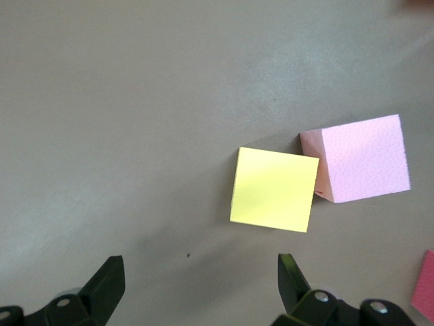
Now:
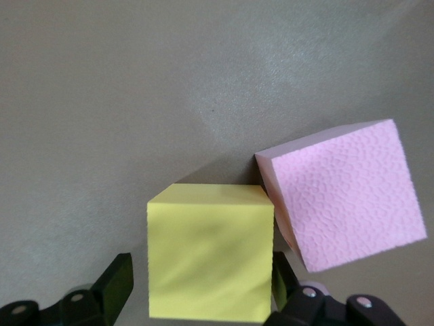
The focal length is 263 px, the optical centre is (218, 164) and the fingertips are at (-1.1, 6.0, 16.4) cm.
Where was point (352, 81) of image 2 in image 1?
[374, 91]
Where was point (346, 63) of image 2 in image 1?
[371, 78]
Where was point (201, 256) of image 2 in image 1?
[268, 186]
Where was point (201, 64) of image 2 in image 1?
[271, 66]
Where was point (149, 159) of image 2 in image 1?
[225, 127]
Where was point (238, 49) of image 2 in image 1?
[297, 59]
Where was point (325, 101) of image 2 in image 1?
[353, 102]
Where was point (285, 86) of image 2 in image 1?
[327, 89]
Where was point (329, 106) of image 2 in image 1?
[355, 107]
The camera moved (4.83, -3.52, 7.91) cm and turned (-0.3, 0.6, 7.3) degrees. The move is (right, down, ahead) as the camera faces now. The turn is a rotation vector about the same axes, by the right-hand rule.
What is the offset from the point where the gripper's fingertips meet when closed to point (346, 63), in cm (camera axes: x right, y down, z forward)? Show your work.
Match in image 1: (371, 78)
Lens distortion: small
Without the rotation = (371, 78) rotated by (0.3, -0.6, -7.3) degrees = (355, 58)
Disparity in x = 355 - 346 = 9 px, too small to triangulate
Estimated depth ~ 17.6 cm
Right of the camera = (x - centre x) * depth / focal length = (346 - 218) * 17.6 / 263 = 8.6 cm
Down from the camera = (y - centre y) * depth / focal length = (63 - 164) * 17.6 / 263 = -6.8 cm
From the fingertips = (right, down, depth) - fingertips = (8.6, -6.8, 17.6) - (-1.1, 6.0, 16.4) = (9.7, -12.8, 1.2) cm
Between the fingers? no
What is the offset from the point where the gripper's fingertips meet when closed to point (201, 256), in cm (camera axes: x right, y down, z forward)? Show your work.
Match in image 1: (268, 186)
Lens distortion: small
Without the rotation = (268, 186) rotated by (0.3, -0.6, -7.3) degrees = (267, 178)
Disparity in y = 178 - 256 = -78 px
Pixels from centre = 178 - 164 = 14 px
Depth = (focal length * move down - pixels from centre * move ahead) / disparity = (263 * (-3.52) - 14 * 7.91) / (-78) = (-925.76 - 110.74) / (-78) = -1036.5 / (-78) = 13.3 cm
Right of the camera = (x - centre x) * depth / focal length = (201 - 218) * 13.3 / 263 = -0.9 cm
Down from the camera = (y - centre y) * depth / focal length = (256 - 164) * 13.3 / 263 = 4.7 cm
From the fingertips = (right, down, depth) - fingertips = (-0.9, 4.7, 13.3) - (-1.1, 6.0, 16.4) = (0.2, -1.3, -3.1) cm
Between the fingers? maybe
